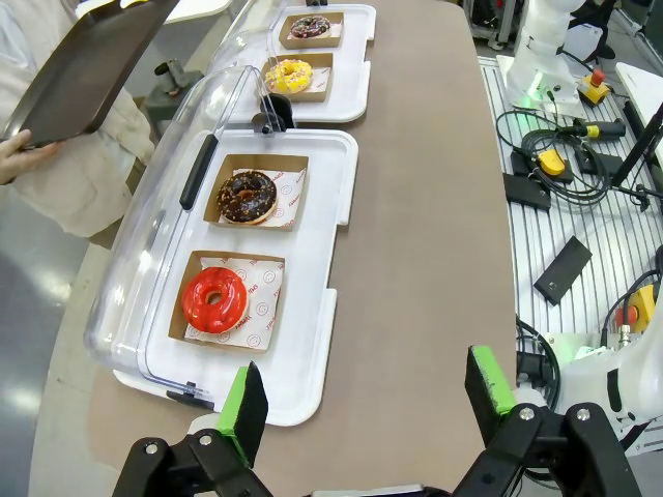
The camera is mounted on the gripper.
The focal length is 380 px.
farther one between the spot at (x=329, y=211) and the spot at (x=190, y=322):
The spot at (x=329, y=211)
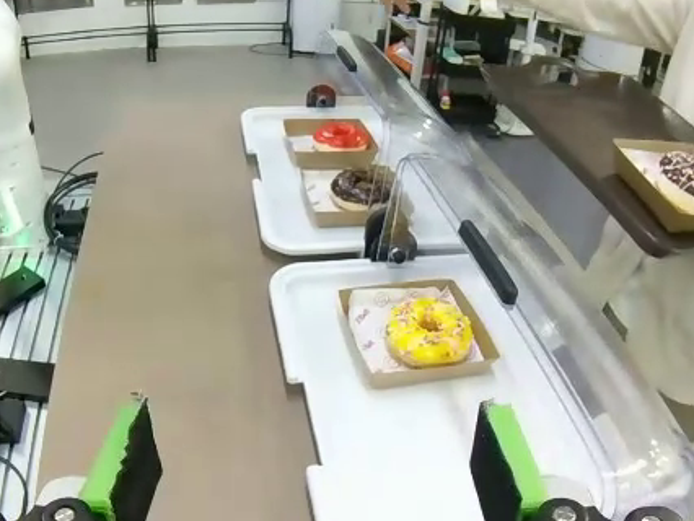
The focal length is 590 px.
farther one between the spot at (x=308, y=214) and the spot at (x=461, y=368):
The spot at (x=308, y=214)
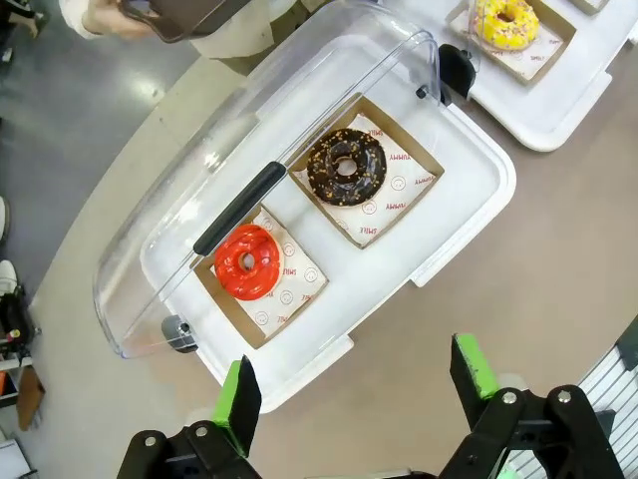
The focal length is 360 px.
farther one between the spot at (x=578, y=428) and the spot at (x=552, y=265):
The spot at (x=552, y=265)
